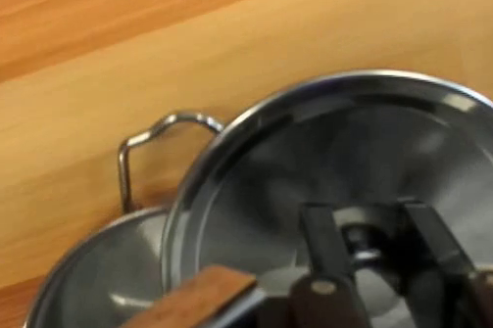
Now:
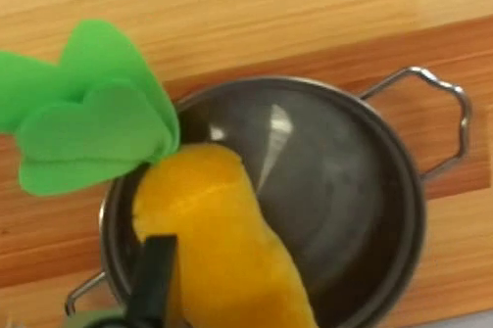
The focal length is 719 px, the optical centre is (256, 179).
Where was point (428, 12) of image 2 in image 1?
hidden
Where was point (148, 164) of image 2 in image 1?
moved
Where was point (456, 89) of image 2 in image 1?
out of view
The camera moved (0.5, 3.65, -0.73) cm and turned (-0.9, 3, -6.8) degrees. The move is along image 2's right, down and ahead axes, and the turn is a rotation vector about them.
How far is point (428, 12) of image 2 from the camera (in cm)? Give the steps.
Same point in image 1: hidden, so can't triangulate
Depth ≈ 22.6 cm
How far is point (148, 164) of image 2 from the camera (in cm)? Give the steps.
Same point in image 1: it moved, so can't triangulate
Depth ≈ 19.8 cm
